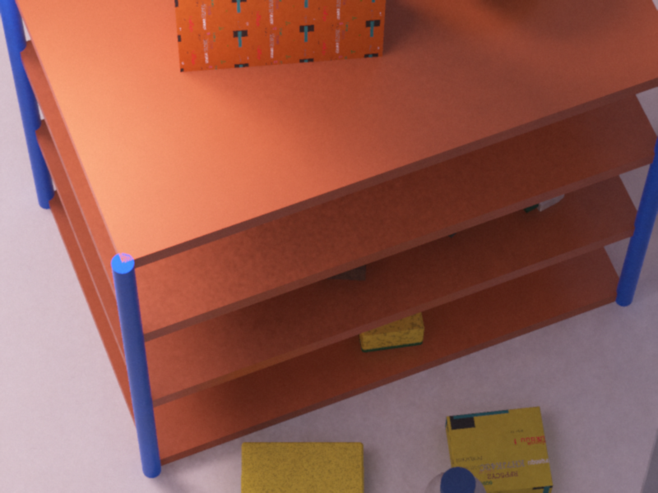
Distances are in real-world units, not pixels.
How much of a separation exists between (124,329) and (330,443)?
13.49 inches

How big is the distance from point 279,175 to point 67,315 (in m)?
0.48

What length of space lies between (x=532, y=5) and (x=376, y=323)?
34.2cm

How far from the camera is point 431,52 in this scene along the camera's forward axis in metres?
2.01

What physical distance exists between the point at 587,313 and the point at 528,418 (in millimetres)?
134

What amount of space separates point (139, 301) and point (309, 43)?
259 millimetres

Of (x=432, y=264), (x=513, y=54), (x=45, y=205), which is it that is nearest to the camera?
(x=513, y=54)

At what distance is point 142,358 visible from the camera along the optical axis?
2074 mm

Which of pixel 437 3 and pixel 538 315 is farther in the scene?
pixel 538 315

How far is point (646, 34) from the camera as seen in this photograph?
2.02m

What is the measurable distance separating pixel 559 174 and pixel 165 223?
14.36 inches

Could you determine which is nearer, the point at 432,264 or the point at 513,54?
the point at 513,54

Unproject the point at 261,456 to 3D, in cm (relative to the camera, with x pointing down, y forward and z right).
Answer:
(18.8, 229.4, -6.1)

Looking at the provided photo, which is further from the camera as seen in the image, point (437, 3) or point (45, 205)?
point (45, 205)

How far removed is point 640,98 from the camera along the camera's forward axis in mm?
2491

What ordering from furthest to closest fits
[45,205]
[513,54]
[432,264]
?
[45,205] > [432,264] > [513,54]

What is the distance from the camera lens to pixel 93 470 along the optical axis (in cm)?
231.5

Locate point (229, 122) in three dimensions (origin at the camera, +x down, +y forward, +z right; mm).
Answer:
(-96, 1980, -77)

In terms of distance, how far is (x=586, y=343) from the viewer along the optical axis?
2376 mm

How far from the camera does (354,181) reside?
1.96m

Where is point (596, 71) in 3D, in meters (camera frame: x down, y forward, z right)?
(-0.137, 2.003, 0.210)

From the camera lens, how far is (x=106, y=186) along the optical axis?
6.411ft

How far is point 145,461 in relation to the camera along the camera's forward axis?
89.64 inches
